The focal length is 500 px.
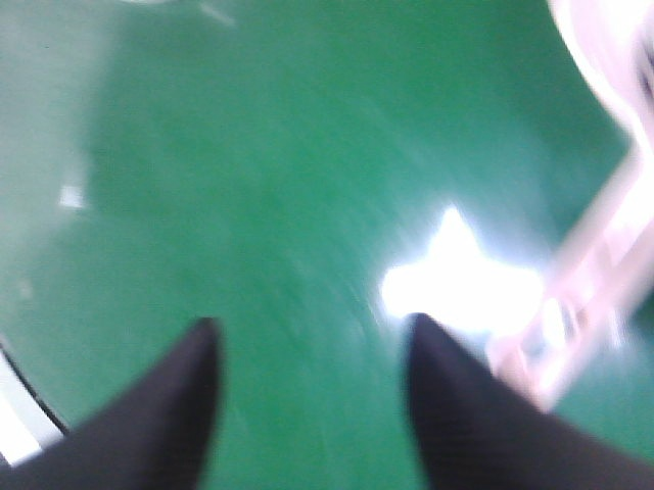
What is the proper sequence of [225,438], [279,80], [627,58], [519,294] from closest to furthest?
[627,58]
[519,294]
[279,80]
[225,438]

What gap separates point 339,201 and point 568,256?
0.164m

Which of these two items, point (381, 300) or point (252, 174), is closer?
point (381, 300)

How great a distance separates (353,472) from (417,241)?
0.601ft

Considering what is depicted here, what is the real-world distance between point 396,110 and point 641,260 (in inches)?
7.00

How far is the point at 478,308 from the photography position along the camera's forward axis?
1.077 ft

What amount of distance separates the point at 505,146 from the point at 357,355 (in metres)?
0.185

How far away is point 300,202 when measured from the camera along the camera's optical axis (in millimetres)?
414

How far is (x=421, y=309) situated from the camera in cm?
35.3

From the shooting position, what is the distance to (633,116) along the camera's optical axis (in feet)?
0.899

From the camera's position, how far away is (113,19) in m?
0.560

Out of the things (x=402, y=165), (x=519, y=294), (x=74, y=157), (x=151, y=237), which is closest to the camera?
(x=519, y=294)

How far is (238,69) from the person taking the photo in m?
0.455

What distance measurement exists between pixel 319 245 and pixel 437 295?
0.104 meters

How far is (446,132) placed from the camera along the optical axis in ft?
1.108

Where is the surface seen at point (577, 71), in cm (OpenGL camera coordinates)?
(15.0, 8.6, -28.9)

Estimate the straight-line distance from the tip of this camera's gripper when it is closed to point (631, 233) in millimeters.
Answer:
234

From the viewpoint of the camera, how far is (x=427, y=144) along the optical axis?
0.346 m

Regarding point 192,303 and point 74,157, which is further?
point 74,157

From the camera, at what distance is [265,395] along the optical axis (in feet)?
1.426

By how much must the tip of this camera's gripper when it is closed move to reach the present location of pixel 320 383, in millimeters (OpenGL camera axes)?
(5, -98, -282)

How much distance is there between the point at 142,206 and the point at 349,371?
28.9cm

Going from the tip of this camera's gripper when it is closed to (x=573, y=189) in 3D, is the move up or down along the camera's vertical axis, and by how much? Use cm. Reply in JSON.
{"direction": "up", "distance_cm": 4.9}

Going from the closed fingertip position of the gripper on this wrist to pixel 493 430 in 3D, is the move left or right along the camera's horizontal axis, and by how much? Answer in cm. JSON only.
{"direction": "right", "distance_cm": 2.9}

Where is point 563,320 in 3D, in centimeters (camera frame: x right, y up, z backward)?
(14.6, -5.7, -29.7)

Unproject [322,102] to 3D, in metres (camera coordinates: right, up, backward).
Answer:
(0.007, 0.095, -0.402)
